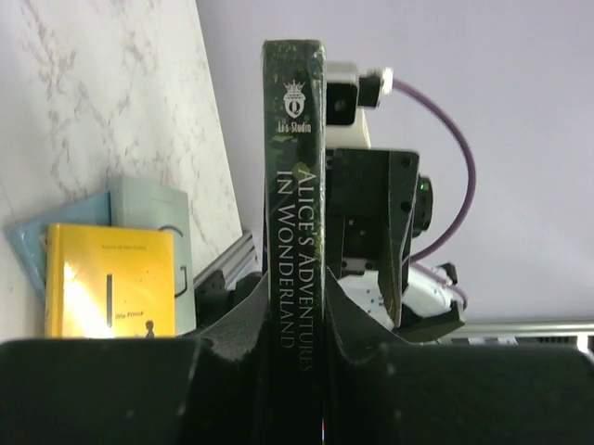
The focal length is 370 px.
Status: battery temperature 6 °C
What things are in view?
In view are a dark book in a gripper, a yellow book, a grey-green book, a blue book, and robot arm parts with a purple cable.
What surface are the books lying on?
They are lying on a white, marble-patterned surface.
What's the as-the-crow-flies distance from the point at (329,240) to the teal-blue book at (28,241), in cm? Leave out the unit.
29
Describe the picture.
A gripper holds a dark book with its spine facing the camera, with more books on a marble-patterned surface and part of a robot arm behind it.
Which sits closer to the camera, the teal-blue book at (28,241) or the point at (163,297), in this frame?
teal-blue book at (28,241)
Along the camera's depth axis, how much farther is the point at (329,240) than the point at (278,413), in cm? Leave out the unit.
18
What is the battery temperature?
6 °C
